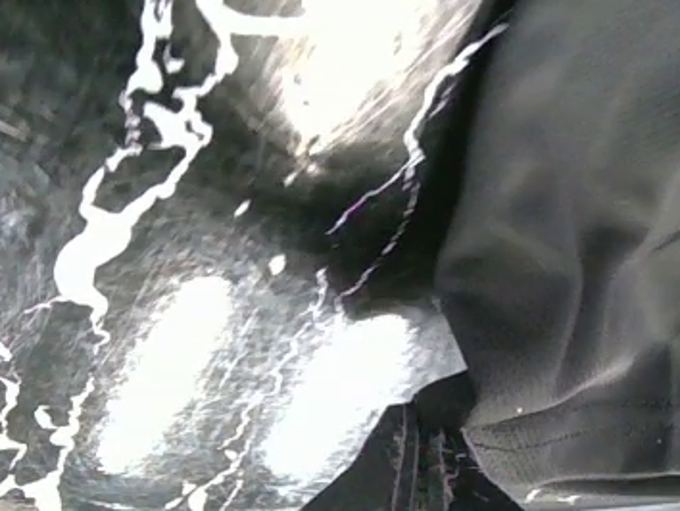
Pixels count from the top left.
Operator: For the spot at pixel (x=112, y=121) and the spot at pixel (x=485, y=373), which is farther from the camera?
Robot: the spot at pixel (x=485, y=373)
Operator: distance camera the spot at pixel (x=525, y=187)
No need to be exact. Don't use digits.
Robot: fourteen centimetres
Operator: Roughly how far is the spot at pixel (x=485, y=373) from the spot at pixel (x=0, y=264) in the actual scene? No need to be exact. Don't use digits.
Robot: nine centimetres
Operator: Depth comparison between the spot at pixel (x=0, y=264) and the spot at pixel (x=675, y=271): which is farther?
Robot: the spot at pixel (x=675, y=271)
Operator: What depth does the camera see the spot at pixel (x=642, y=425) at? No need to be exact. Don't use digits.
Robot: twenty centimetres
Operator: How far back from the lens is the spot at pixel (x=141, y=506)? No need to be exact. Don't use digits.
Robot: seventeen centimetres
